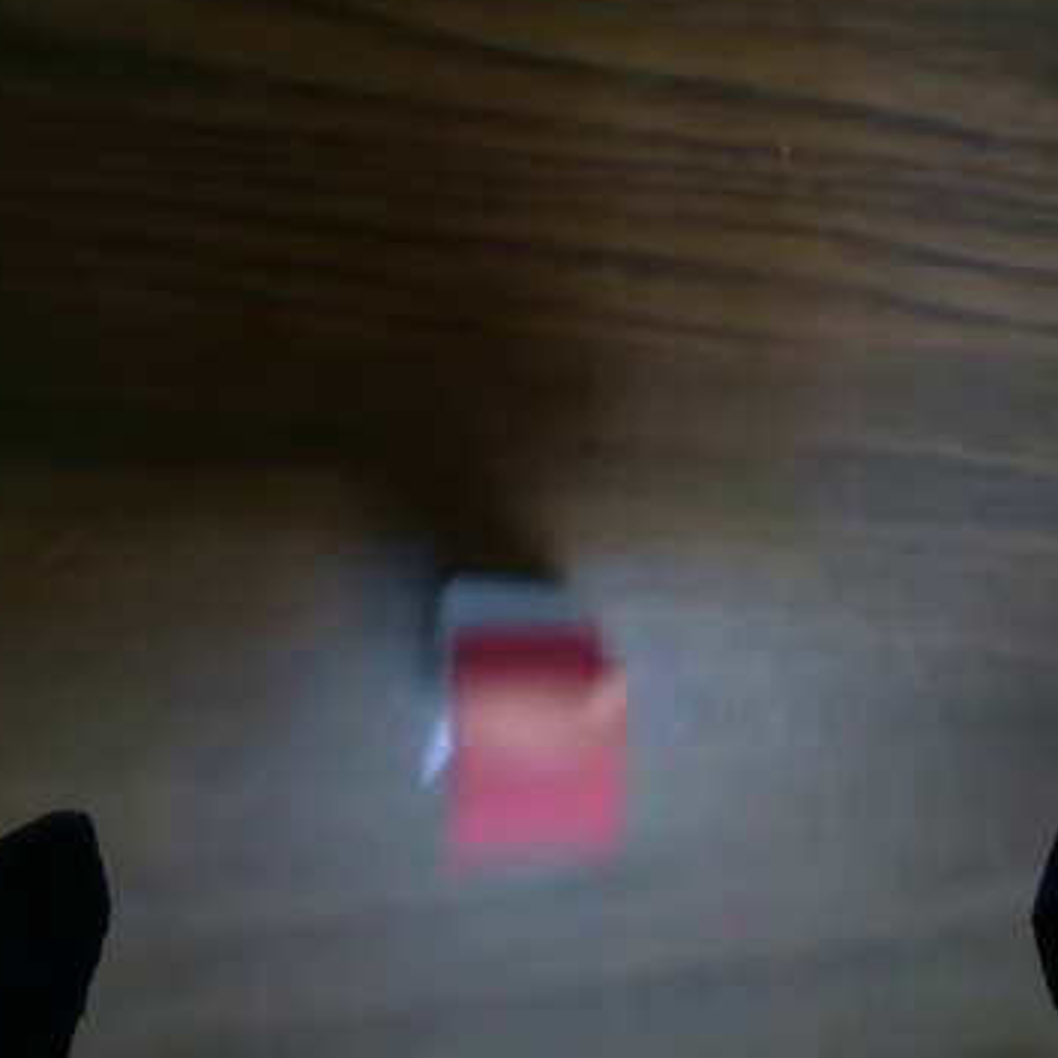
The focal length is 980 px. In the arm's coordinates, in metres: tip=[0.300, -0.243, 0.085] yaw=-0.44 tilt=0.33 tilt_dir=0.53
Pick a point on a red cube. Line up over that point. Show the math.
Red cube: at (529, 750)
Where the gripper would land: (517, 702)
Error right in the image ≈ 0.002 m
Error up in the image ≈ -0.007 m
Image right, in the arm's axes = (cos(yaw), sin(yaw)) = (cos(-0.44), sin(-0.44)) = (0.905, -0.426)
Image up, in the arm's axes = (-sin(yaw), cos(yaw)) = (0.426, 0.905)
Move = error right × image right + error up × image up = 0.002 × (0.905, -0.426) + (-0.007) × (0.426, 0.905) = (-0.001, -0.007) m
Goal = tip + move = (0.300, -0.243) + (-0.001, -0.007) = (0.299, -0.250) m
Length of the move = √((-0.001)² + (-0.007)²) = 0.007 m
Lined up already (within 0.02 m)? 0.007 < 0.02, so yes
